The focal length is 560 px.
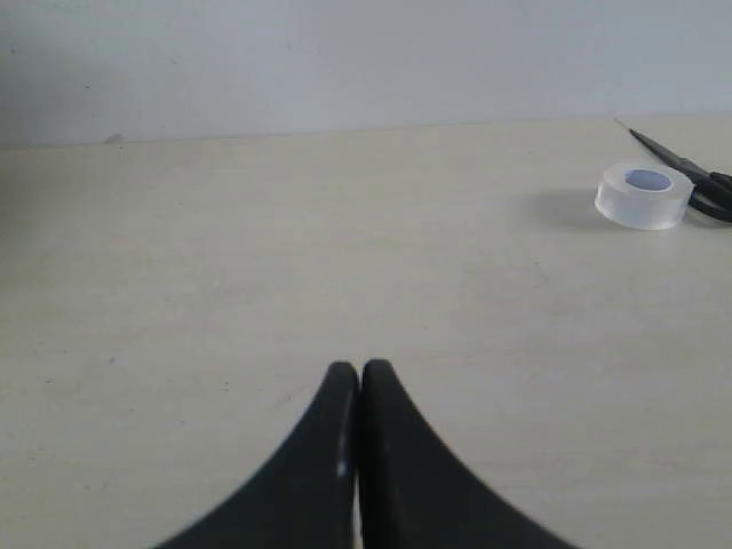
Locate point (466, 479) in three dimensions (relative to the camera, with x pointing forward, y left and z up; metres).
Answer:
(0.075, -0.013, -0.030)

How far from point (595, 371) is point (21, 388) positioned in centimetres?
35.3

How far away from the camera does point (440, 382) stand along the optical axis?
34.3cm

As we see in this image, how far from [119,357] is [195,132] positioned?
1.147ft

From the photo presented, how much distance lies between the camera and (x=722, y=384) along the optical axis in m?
0.335

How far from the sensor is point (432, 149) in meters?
0.617

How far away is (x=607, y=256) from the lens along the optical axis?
0.444 metres

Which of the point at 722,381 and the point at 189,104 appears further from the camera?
the point at 189,104

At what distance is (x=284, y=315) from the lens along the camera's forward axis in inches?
15.70

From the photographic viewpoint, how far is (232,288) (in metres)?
0.426

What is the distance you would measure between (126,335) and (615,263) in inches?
14.26

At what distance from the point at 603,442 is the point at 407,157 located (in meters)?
0.369

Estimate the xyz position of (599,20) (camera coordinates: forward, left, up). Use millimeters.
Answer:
(604, -250, 244)

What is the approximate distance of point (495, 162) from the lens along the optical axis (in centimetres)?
58.3

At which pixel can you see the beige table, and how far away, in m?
(230,263), 0.453 m

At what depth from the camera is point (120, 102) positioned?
0.626m

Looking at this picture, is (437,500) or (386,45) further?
(386,45)

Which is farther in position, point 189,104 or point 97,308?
point 189,104
